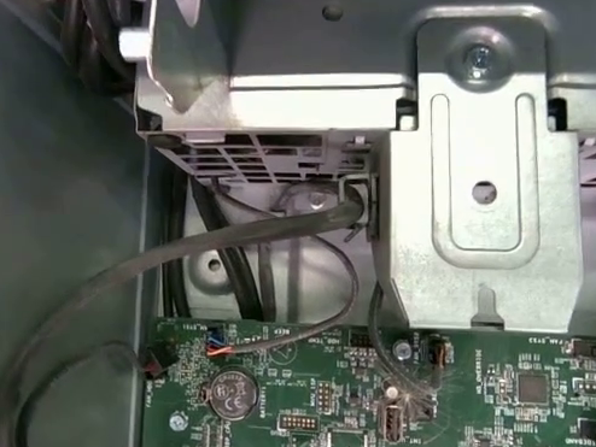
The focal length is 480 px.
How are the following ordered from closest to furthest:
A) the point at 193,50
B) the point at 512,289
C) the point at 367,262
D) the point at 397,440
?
the point at 193,50
the point at 512,289
the point at 397,440
the point at 367,262

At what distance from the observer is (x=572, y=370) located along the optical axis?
201 mm

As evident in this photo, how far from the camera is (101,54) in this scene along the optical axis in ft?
0.444

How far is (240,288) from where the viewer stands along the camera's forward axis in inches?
8.61

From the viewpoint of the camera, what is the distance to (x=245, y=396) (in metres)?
0.199

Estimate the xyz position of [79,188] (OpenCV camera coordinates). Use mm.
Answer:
(-71, -11, 152)

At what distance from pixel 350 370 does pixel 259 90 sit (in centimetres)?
12.5

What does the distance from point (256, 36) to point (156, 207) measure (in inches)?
4.36

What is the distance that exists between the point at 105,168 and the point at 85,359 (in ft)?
0.227

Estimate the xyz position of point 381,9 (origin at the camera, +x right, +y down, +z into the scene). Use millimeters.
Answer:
(23, -60, 134)

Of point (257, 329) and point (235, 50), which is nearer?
point (235, 50)

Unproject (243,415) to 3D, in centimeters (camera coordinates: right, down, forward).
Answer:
(-2.3, 7.9, 19.8)

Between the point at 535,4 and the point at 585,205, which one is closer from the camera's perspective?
the point at 535,4

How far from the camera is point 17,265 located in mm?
119

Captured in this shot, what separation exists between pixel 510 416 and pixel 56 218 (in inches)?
7.38

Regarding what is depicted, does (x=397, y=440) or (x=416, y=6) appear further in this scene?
(x=397, y=440)

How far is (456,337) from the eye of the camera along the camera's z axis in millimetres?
204

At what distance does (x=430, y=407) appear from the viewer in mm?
201

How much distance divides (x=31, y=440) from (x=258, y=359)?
0.097m

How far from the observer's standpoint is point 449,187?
0.129m

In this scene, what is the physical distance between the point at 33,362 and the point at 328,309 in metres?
0.127

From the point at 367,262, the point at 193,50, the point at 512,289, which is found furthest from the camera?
the point at 367,262

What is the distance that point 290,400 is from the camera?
0.666ft
